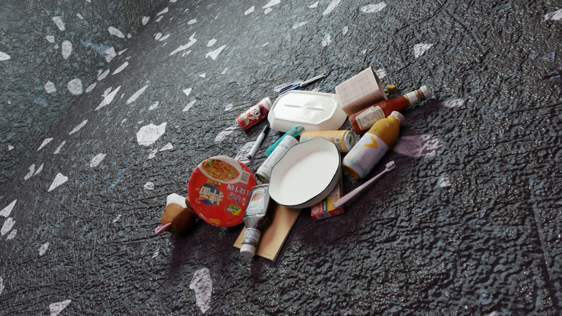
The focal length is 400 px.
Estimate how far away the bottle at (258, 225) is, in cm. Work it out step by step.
Edges: (267, 183), (244, 257)
Physical size parallel to the image plane ≈ 19.5 cm
Size in the image = √((267 − 244)² + (257 − 183)²) = 77 px
Depth = focal length × physical size ÷ size in the image = 400 × 19.5 ÷ 77 = 101.3 cm
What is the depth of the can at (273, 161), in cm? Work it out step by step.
Edges: (292, 136), (259, 180)
Physical size parallel to the image plane ≈ 15.3 cm
Size in the image = √((292 − 259)² + (180 − 136)²) = 55 px
Depth = focal length × physical size ÷ size in the image = 400 × 15.3 ÷ 55 = 111.3 cm
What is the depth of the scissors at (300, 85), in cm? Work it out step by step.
Edges: (278, 91), (326, 73)
Physical size parallel to the image plane ≈ 16.8 cm
Size in the image = √((326 − 278)² + (91 − 73)²) = 51 px
Depth = focal length × physical size ÷ size in the image = 400 × 16.8 ÷ 51 = 131.8 cm
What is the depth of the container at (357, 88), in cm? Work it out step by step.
Edges: (338, 100), (381, 82)
Physical size parallel to the image plane ≈ 12.3 cm
Size in the image = √((381 − 338)² + (100 − 82)²) = 47 px
Depth = focal length × physical size ÷ size in the image = 400 × 12.3 ÷ 47 = 104.7 cm
